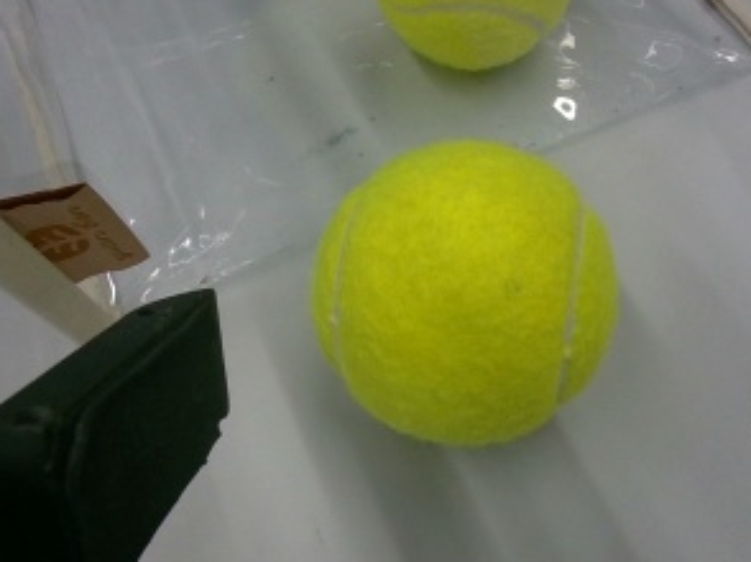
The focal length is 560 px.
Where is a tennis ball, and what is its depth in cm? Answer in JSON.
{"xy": [463, 287], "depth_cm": 9.4}
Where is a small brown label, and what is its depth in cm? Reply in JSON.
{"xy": [65, 218], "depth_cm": 11.4}
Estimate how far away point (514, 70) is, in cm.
19.9
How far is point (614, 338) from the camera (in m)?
0.16
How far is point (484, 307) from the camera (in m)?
0.09
